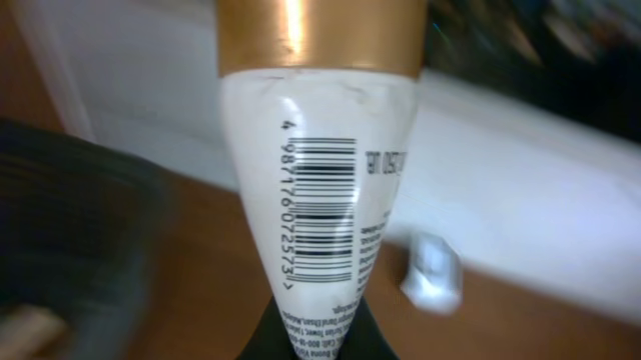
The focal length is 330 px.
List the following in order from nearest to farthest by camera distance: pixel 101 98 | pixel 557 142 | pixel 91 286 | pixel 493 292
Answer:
pixel 91 286
pixel 557 142
pixel 101 98
pixel 493 292

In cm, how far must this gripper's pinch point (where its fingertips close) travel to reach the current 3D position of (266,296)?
55.9

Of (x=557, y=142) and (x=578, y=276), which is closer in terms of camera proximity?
(x=557, y=142)

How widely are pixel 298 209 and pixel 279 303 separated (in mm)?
22

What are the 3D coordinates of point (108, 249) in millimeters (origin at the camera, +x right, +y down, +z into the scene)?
(-328, 106, 498)

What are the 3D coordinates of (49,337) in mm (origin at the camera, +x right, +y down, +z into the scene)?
(-372, 215, 440)

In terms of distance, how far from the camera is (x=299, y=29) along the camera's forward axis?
0.190 ft

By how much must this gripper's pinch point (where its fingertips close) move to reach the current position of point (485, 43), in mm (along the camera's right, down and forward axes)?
(244, -237, 382)

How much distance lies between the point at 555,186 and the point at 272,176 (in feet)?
2.30

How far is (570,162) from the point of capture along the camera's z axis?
1.843 ft

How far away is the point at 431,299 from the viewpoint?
2.256 ft

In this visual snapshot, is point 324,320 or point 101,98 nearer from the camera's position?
point 324,320

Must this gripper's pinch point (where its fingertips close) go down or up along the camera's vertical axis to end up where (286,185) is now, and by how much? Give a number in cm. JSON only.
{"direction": "up", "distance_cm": 3.3}

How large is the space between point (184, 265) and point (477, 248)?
2.131ft

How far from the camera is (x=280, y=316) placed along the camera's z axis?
0.231 feet

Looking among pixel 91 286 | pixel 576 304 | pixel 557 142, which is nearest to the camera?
pixel 91 286

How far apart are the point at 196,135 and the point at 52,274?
1.074 ft

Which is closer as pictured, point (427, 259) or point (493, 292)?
point (427, 259)

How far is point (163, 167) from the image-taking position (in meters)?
0.74

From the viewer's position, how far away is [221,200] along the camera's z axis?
72.7 cm

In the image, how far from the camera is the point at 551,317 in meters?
0.77

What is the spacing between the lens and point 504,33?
1.532 ft

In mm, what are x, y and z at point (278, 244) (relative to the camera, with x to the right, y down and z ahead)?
(-8, 13, 64)

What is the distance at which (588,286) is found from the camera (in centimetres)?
81.8

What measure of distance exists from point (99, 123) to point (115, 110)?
2.62 inches

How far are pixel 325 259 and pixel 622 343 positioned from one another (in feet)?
3.60

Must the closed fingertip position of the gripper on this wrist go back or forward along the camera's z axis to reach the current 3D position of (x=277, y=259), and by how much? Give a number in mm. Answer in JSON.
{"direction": "back", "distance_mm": 30}
